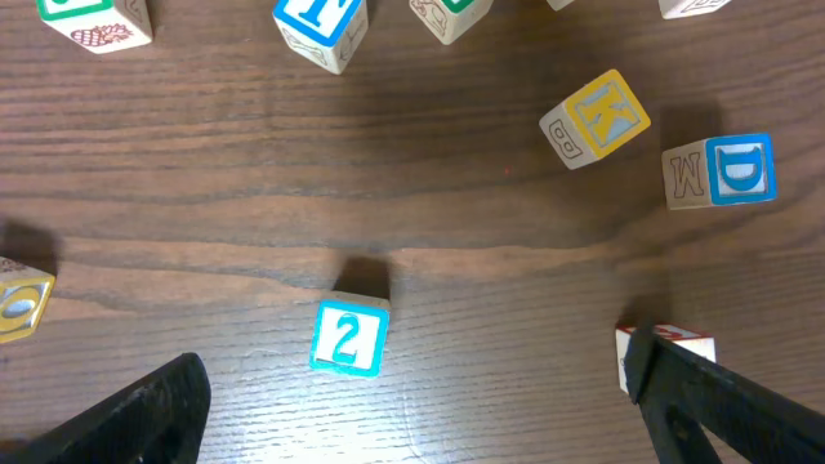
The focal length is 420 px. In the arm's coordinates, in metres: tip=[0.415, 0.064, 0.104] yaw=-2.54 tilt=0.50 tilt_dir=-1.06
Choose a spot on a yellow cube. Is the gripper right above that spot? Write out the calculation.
Yellow cube: pixel (27, 284)
Spot straight below the gripper: (398, 317)
Error right in the picture ≈ -0.164 m
Error up in the picture ≈ 0.017 m
Picture right, in the arm's axes = (cos(yaw), sin(yaw)) = (cos(-2.54), sin(-2.54)) = (-0.824, -0.566)
Picture up, in the arm's axes = (-sin(yaw), cos(yaw)) = (0.566, -0.824)
Move = error right · picture right + error up · picture up = -0.164 · (-0.824, -0.566) + 0.017 · (0.566, -0.824) = (0.145, 0.079) m
Target = tip + move = (0.415, 0.064) + (0.145, 0.079) = (0.560, 0.143) m
Distance to move = √(0.145² + 0.079²) = 0.165 m
Lined up (within 0.02 m)? 0.165 ≥ 0.02, so no
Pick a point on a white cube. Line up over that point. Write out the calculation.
White cube: pixel (322, 25)
Spot straight below the gripper: (398, 317)
Error right in the picture ≈ -0.033 m
Error up in the picture ≈ 0.127 m
Picture right, in the arm's axes = (cos(yaw), sin(yaw)) = (cos(-2.54), sin(-2.54)) = (-0.824, -0.566)
Picture up, in the arm's axes = (-sin(yaw), cos(yaw)) = (0.566, -0.824)
Move = error right · picture right + error up · picture up = -0.033 · (-0.824, -0.566) + 0.127 · (0.566, -0.824) = (0.099, -0.086) m
Target = tip + move = (0.415, 0.064) + (0.099, -0.086) = (0.514, -0.022) m
Distance to move = √(0.099² + (-0.086)²) = 0.131 m
Lined up before the move (within 0.02 m)? 0.131 ≥ 0.02, so no
